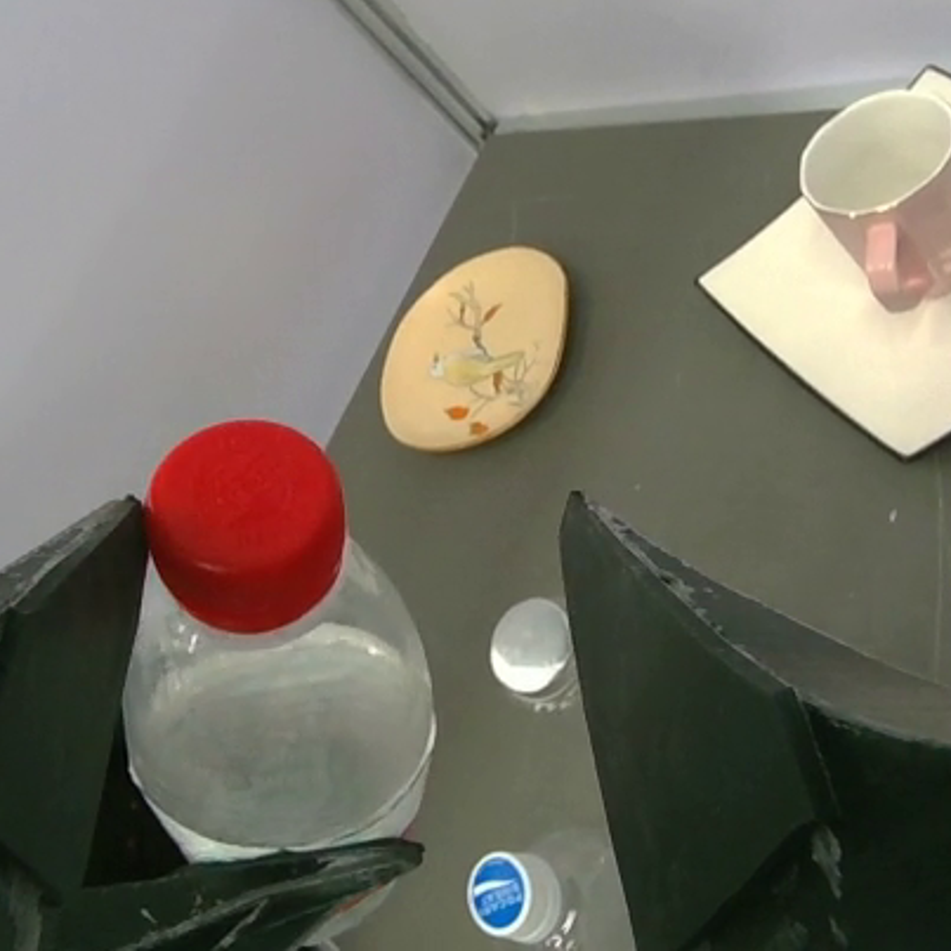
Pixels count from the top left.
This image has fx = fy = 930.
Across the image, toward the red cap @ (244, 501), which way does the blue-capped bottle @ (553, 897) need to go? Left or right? left
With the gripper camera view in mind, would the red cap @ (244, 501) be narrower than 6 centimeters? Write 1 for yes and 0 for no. 1
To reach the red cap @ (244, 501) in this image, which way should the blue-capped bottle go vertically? up
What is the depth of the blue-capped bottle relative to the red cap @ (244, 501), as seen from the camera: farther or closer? farther
